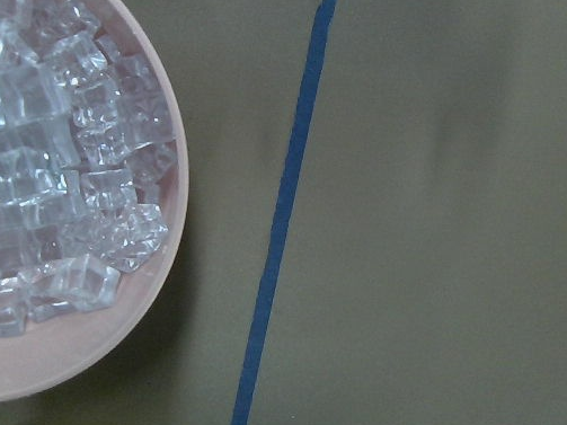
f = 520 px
[request] i need the depth for the surface at (158, 317)
[reply] Close to 32.3 centimetres.
[request] i need the depth for the surface at (488, 325)
[reply] Close to 32.0 centimetres.
[request] i need the depth for the surface at (14, 361)
[reply] Close to 25.4 centimetres.
[request] i need the depth for the surface at (248, 275)
[reply] Close to 31.7 centimetres.
